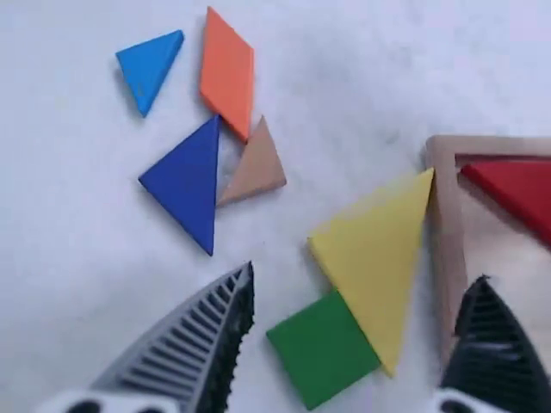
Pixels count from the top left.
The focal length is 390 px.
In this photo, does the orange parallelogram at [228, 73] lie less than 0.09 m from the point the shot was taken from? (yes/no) no
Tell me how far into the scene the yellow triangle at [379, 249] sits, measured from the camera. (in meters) about 0.177 m
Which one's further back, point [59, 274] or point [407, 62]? point [407, 62]
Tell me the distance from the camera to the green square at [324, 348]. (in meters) about 0.164 m
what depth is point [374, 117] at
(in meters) about 0.194 m
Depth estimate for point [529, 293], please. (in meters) about 0.178 m
